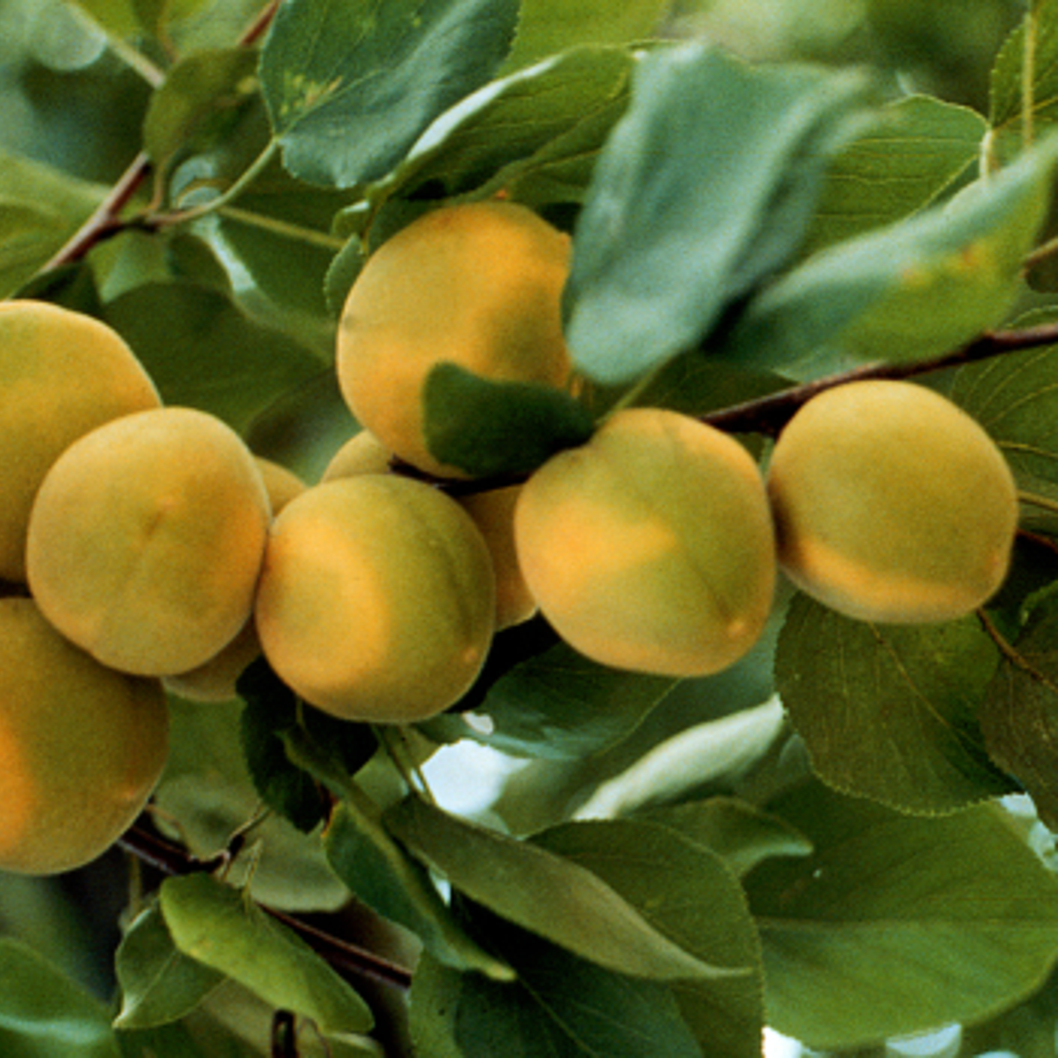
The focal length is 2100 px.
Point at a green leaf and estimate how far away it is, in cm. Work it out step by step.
Location: (545, 896)
Edge pixels: (388, 811), (739, 971)
Size in the image = sqrt((739 - 388)^2 + (971 - 811)^2) = 386 px
Physical size ≈ 5.9 cm
Distance = focal length * physical size / size in the image = 2100 * 5.9 / 386 = 32.1 cm
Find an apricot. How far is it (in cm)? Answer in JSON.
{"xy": [22, 739], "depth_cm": 34.8}
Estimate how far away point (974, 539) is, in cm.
30.1
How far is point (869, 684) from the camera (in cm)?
37.1
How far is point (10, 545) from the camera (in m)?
0.360
